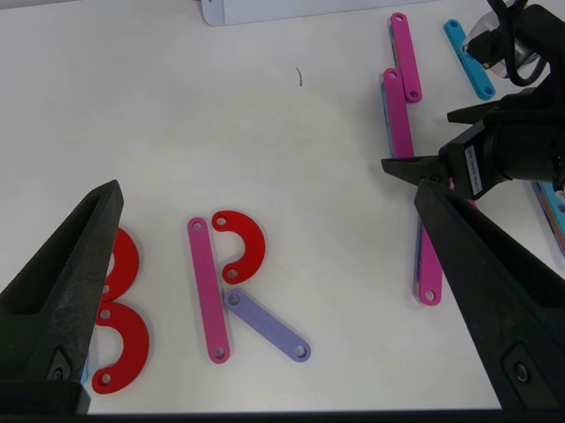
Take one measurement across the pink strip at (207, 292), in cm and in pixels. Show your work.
Real span ≈ 13.0 cm
Endpoints: (195, 217), (220, 363)
Apparent span = √((220 - 195)² + (363 - 217)²) = 148 px
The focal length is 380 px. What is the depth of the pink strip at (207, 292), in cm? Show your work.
Distance = focal length × real span / apparent span = 380 × 13.0 / 148 = 33.4 cm
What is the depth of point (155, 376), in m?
0.309
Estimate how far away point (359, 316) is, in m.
0.339
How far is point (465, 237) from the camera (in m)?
0.095
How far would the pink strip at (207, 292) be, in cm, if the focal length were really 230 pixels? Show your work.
Distance = focal length × real span / apparent span = 230 × 13.0 / 148 = 20.2 cm
